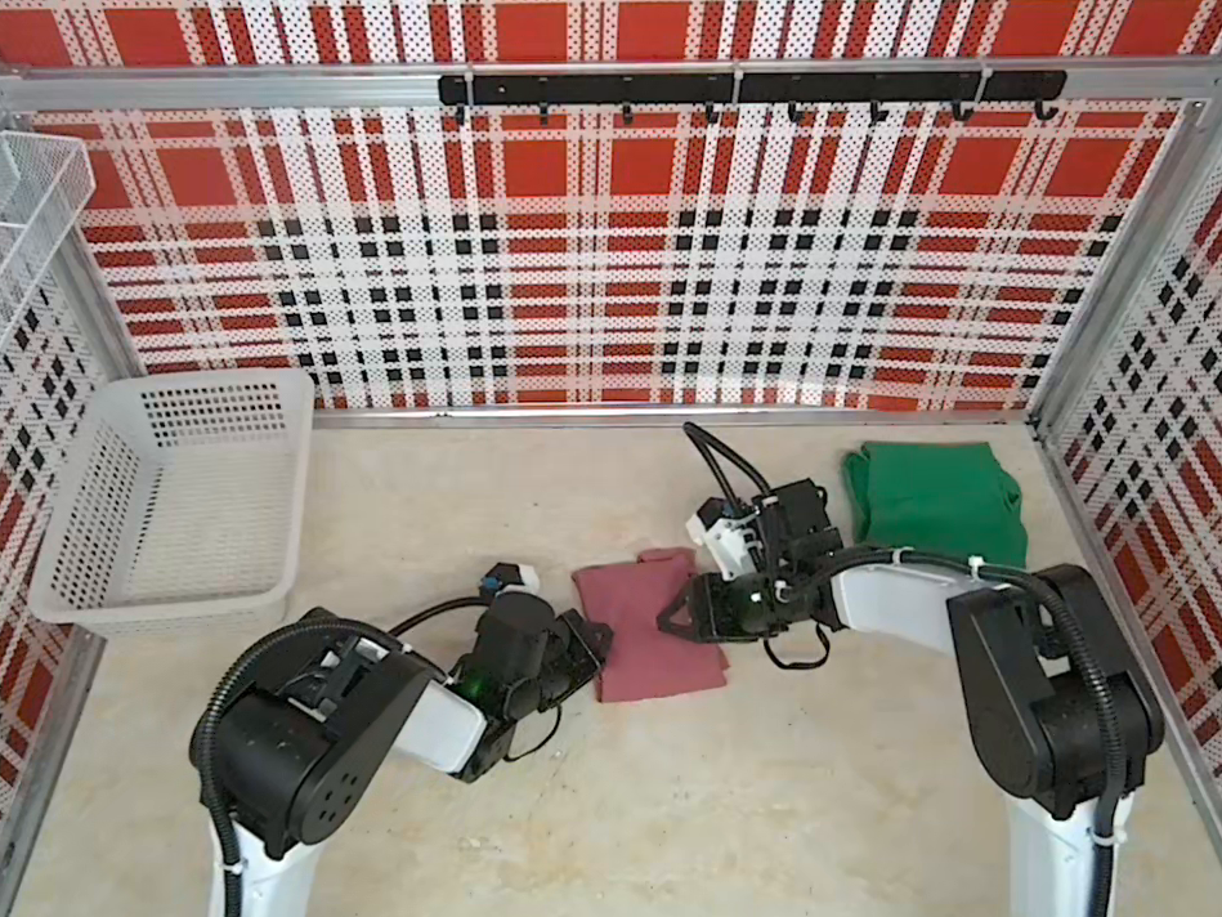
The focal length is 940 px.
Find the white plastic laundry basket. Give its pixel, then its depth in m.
(178, 501), 1.150 m
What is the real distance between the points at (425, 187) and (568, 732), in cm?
60.2
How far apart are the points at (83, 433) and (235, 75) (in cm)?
44.8
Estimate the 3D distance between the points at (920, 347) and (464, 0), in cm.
69.5
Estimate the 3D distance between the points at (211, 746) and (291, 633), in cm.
7.7
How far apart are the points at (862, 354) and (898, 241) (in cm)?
17.6
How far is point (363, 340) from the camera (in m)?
1.206
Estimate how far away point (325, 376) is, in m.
1.255
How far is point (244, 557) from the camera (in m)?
1.093
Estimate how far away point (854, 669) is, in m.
0.999
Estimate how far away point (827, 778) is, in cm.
93.0
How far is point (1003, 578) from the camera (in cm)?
62.8
